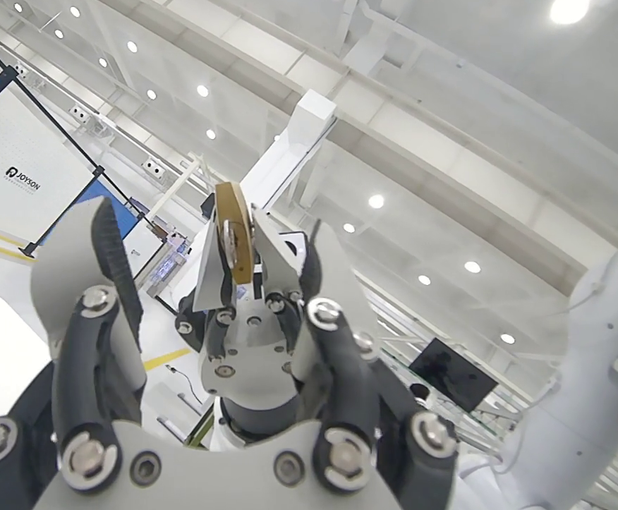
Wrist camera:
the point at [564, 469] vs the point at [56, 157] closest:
the point at [564, 469]
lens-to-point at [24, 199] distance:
2.3 meters
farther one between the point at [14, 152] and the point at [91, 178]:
the point at [91, 178]
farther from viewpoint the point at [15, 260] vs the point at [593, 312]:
the point at [15, 260]
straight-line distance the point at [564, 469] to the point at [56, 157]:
3.2 meters
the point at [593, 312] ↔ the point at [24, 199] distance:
3.3 meters
